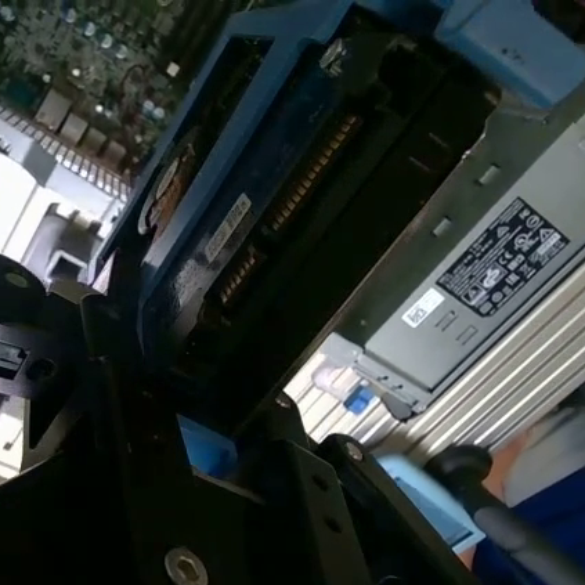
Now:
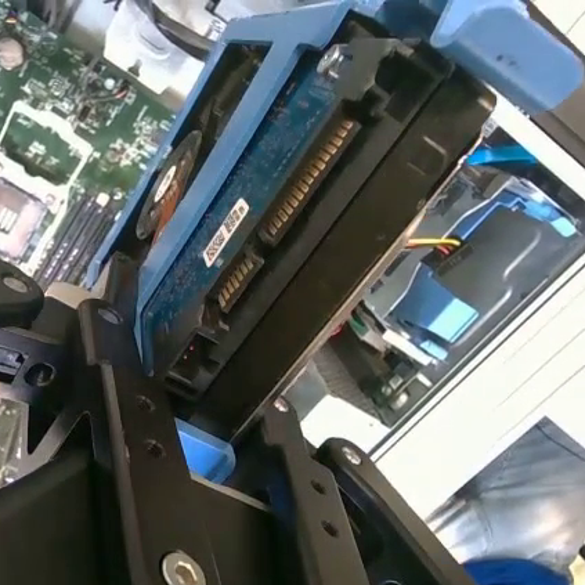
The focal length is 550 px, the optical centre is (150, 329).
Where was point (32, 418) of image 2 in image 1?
on the gripper
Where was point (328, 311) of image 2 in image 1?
moved
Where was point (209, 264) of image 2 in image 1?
moved
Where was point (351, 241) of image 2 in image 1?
moved
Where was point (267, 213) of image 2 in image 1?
moved
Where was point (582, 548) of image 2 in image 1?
out of view
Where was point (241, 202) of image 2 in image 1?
moved
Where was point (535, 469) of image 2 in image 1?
out of view
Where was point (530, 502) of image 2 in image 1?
out of view
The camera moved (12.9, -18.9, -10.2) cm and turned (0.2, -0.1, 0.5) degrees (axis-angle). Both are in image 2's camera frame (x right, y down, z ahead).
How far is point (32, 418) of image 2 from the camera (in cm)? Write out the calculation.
Match in image 1: it moves with the camera, so can't triangulate
Depth ~ 11.0 cm
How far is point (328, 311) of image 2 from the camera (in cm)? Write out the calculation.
Match in image 1: it moved, so can't triangulate
Depth ~ 10.4 cm
